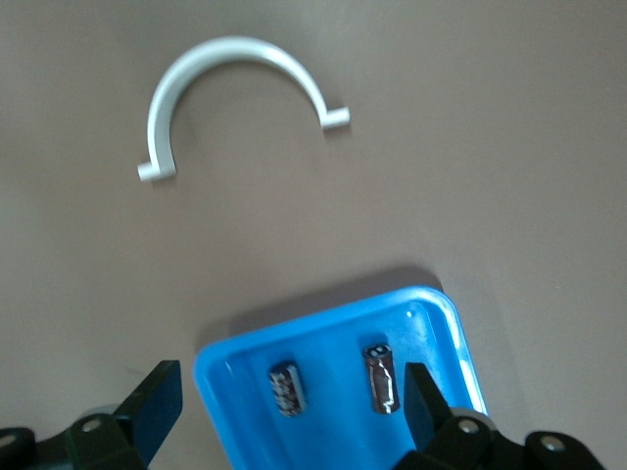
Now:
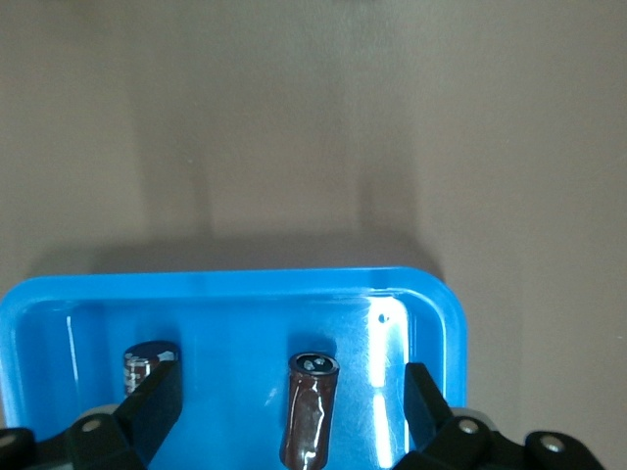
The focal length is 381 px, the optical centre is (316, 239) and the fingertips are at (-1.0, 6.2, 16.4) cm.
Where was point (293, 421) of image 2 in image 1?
[374, 386]
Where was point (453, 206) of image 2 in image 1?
[433, 239]
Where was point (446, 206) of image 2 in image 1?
[429, 240]
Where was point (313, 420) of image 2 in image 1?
[385, 383]
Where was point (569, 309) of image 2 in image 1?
[522, 281]
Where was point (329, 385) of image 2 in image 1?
[388, 361]
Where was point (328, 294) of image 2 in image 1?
[374, 311]
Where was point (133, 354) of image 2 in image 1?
[273, 372]
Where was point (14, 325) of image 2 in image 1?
[206, 375]
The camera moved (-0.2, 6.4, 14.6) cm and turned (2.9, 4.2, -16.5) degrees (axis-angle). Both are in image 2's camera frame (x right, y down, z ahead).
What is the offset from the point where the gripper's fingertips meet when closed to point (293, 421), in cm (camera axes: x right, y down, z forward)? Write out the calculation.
Match in image 1: (374, 386)
Lens distortion: small
With the camera's turn undone = (374, 386) rotated by (-2.9, -4.2, 16.5) degrees = (299, 414)
Parallax in y = 414 - 421 = -7 px, too small to triangulate
Depth ≈ 20.9 cm
Right of the camera = (x - centre x) · depth / focal length = (293 - 316) · 20.9 / 381 = -1.3 cm
Down from the camera = (y - centre y) · depth / focal length = (421 - 239) · 20.9 / 381 = 10.0 cm
From the fingertips = (right, down, depth) - fingertips = (-1.3, 10.0, 20.9) - (-1.0, 6.2, 16.4) = (-0.3, 3.8, 4.5) cm
Between the fingers? no
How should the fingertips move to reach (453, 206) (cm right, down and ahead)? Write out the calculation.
Match in image 1: (433, 239)
Lens distortion: small
With the camera's turn undone = (433, 239) rotated by (-2.9, -4.2, 16.5) degrees = (396, 287)
Parallax in y = 287 - 206 = 81 px
Pixels from centre = 287 - 239 = 48 px
Depth = (focal length · move down - pixels from centre · move ahead) / parallax = (381 · 6.4 - 48 · 14.6) / 81 = (2438.4 - 700.8) / 81 = 1737.6 / 81 = 21.5 cm
Right of the camera = (x - centre x) · depth / focal length = (453 - 316) · 21.5 / 381 = 7.7 cm
Down from the camera = (y - centre y) · depth / focal length = (206 - 239) · 21.5 / 381 = -1.9 cm
From the fingertips = (right, down, depth) - fingertips = (7.7, -1.9, 21.5) - (-1.0, 6.2, 16.4) = (8.7, -8.1, 5.1) cm
Between the fingers? no
